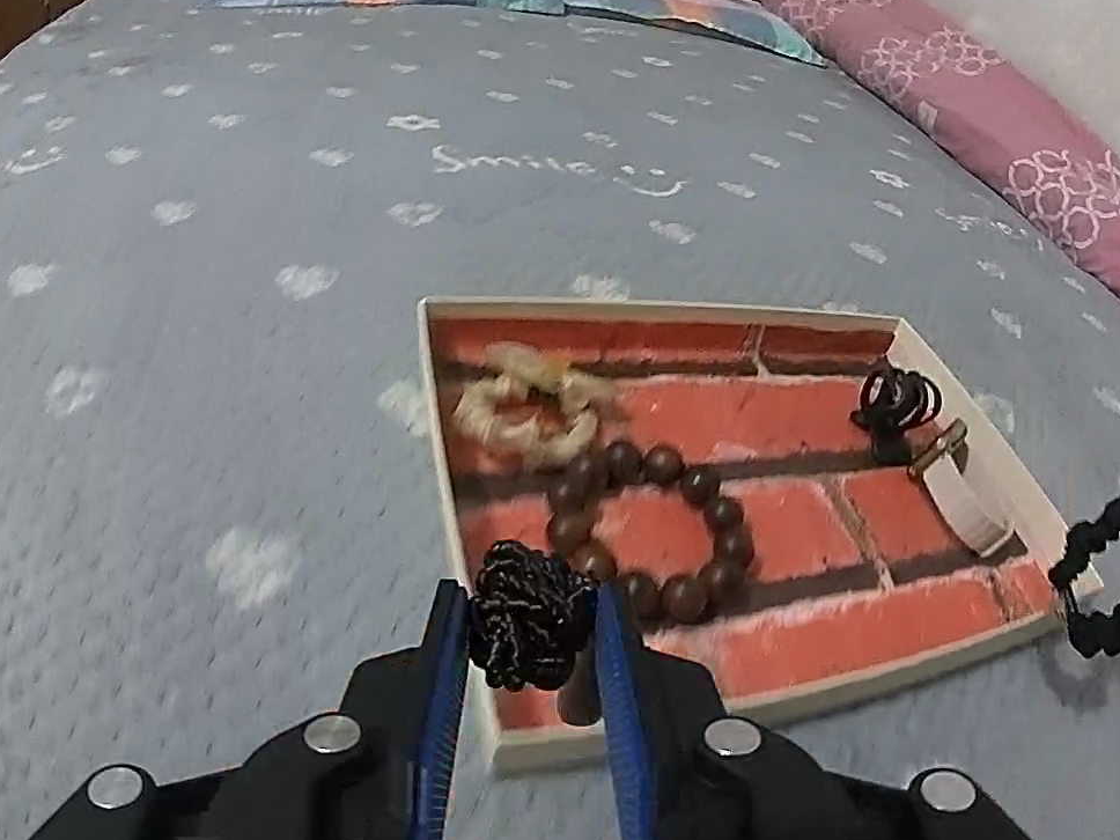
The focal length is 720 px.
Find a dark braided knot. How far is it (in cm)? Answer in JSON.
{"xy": [532, 605], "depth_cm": 12.3}
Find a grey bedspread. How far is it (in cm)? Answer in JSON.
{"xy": [38, 469], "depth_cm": 28.4}
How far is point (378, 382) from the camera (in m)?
0.371
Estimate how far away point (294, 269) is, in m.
0.442
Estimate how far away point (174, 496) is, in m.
0.292
